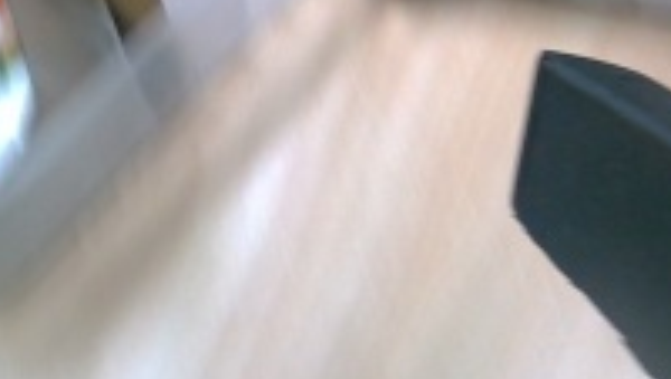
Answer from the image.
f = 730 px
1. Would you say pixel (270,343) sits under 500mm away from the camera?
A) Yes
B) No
A
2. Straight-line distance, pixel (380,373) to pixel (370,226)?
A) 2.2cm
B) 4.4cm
B
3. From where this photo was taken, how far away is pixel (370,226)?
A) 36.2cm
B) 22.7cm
B
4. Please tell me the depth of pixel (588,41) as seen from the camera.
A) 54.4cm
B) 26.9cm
B
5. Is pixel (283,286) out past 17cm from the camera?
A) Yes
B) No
A
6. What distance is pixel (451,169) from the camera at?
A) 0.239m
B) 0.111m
A
